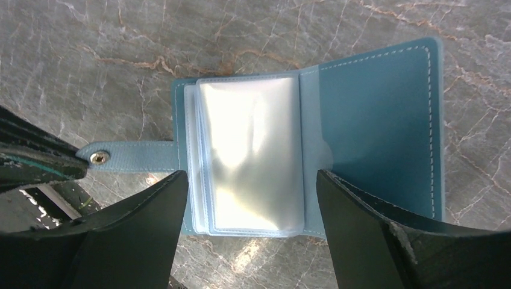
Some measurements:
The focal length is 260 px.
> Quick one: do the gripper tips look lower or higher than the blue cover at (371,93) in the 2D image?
lower
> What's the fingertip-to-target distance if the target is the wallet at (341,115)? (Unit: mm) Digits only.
58
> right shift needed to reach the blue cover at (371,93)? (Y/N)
Y
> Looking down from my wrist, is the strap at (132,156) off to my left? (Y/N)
Y
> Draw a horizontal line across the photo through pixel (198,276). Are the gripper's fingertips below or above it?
above
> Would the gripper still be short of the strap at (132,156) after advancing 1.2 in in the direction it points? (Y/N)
N
